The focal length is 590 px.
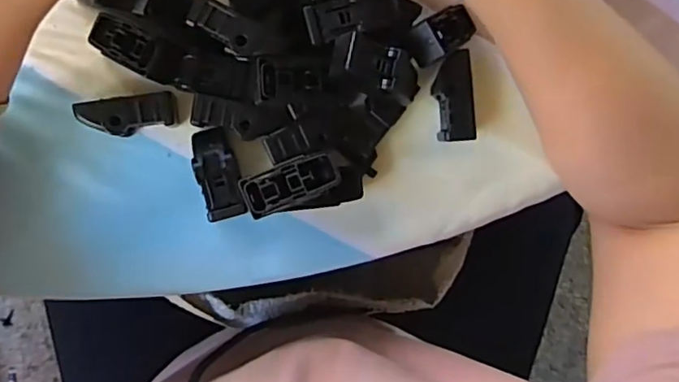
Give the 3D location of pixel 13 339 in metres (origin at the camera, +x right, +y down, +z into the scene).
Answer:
(-0.605, 0.275, 1.098)

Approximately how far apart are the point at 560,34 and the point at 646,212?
108 millimetres

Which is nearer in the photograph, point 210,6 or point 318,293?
point 210,6

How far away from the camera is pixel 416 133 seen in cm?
33.5

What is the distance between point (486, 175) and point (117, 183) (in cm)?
20.6

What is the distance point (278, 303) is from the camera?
48.9cm

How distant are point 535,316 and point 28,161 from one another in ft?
1.56

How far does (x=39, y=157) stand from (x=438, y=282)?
0.32 m

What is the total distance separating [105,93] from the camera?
31.8 centimetres

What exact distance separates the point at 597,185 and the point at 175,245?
0.23 meters

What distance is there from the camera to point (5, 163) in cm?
31.0

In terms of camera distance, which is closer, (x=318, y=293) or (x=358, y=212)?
(x=358, y=212)

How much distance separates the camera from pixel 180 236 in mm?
323

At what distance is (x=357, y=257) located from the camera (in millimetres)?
336

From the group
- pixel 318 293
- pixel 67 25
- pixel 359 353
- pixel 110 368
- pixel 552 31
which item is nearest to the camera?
pixel 552 31

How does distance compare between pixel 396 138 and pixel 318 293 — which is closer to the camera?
pixel 396 138

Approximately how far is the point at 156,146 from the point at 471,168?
0.18 m

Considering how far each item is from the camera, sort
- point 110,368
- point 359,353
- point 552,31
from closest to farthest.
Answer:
point 552,31 → point 359,353 → point 110,368

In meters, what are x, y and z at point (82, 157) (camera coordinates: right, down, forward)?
(-0.139, -0.018, 0.318)

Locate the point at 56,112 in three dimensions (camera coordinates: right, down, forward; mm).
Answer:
(-151, -42, 315)

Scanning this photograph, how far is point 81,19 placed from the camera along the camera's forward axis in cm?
31.1

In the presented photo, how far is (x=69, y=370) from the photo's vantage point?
0.59m

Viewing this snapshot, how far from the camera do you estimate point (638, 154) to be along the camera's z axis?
0.30 meters
